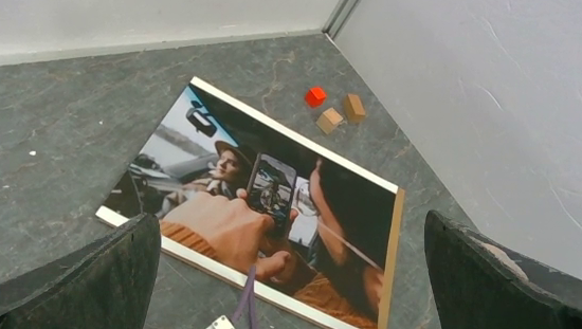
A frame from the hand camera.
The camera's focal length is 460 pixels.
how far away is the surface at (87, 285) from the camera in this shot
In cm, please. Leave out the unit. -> 9.7
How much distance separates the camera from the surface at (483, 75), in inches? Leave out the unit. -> 31.7
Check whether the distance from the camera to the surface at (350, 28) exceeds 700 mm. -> yep
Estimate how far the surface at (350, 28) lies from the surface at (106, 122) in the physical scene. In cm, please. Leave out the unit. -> 58.5
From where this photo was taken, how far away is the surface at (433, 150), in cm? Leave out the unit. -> 91.2
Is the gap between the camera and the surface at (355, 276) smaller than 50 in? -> yep
